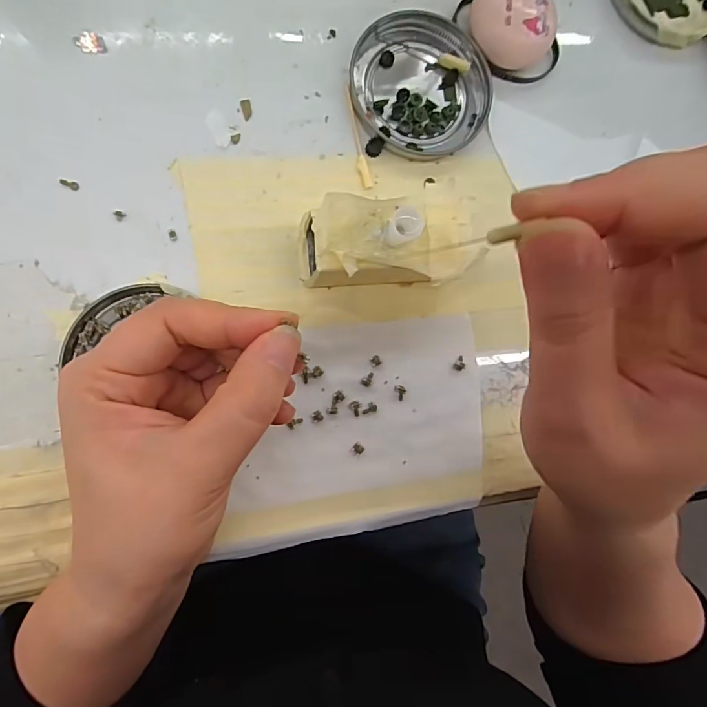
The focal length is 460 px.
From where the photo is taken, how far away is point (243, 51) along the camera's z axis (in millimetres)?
244

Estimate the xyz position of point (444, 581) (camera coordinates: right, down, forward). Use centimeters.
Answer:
(7.3, 18.9, 37.9)

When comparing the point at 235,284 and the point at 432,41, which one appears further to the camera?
the point at 432,41

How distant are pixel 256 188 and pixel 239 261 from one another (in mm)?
40

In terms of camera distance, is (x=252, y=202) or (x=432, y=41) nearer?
(x=252, y=202)

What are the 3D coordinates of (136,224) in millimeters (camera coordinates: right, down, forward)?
(-110, -64, 222)

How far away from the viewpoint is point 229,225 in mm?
233

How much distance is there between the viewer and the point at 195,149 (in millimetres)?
233

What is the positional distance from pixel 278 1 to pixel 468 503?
293mm

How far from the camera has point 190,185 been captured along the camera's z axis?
23.0cm

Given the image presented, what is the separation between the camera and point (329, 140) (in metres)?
0.25

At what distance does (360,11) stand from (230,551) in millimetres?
299

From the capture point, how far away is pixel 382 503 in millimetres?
241

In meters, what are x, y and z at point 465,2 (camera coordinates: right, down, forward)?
(0.061, -0.197, 0.272)

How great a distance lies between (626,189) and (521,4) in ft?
0.70

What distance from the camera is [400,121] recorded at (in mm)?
261

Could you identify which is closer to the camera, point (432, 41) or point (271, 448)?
point (271, 448)

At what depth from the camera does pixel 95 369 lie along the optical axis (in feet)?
0.48

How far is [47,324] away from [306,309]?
0.13 metres

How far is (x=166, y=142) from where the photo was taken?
0.753ft

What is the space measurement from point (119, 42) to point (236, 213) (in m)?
0.10
